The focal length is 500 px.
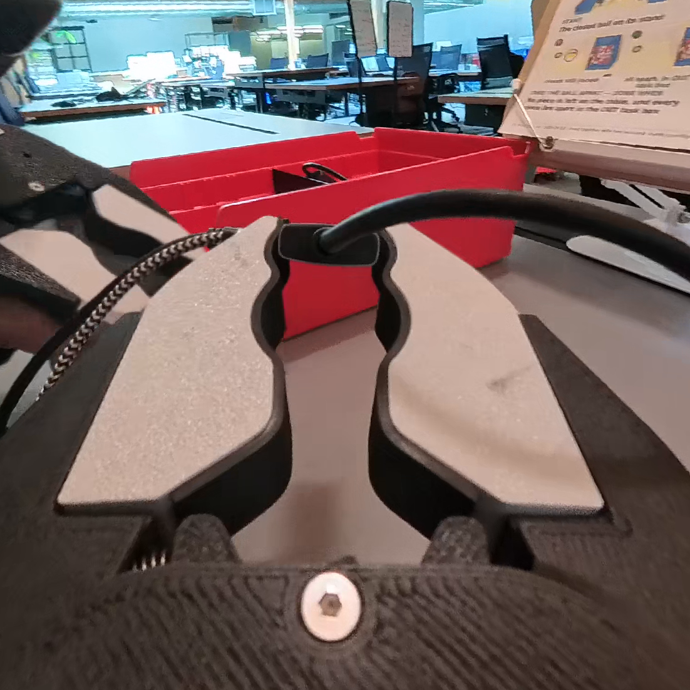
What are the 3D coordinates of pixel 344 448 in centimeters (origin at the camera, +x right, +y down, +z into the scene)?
(-0.1, 4.5, 25.5)

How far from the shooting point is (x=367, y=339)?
1.122 ft

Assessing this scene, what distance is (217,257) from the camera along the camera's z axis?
4.18 inches

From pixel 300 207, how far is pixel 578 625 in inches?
10.47

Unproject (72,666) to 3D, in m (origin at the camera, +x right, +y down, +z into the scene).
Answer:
(-0.025, 0.028, 0.051)

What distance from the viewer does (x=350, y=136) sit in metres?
0.52

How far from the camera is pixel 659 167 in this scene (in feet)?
1.03

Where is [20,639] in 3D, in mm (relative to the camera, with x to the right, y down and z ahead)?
(-31, 27, 53)

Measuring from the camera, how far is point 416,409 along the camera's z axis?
0.08 m

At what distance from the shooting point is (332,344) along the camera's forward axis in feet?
1.11

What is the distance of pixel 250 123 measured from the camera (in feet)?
3.93

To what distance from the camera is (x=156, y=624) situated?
54 millimetres

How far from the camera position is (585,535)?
0.07m
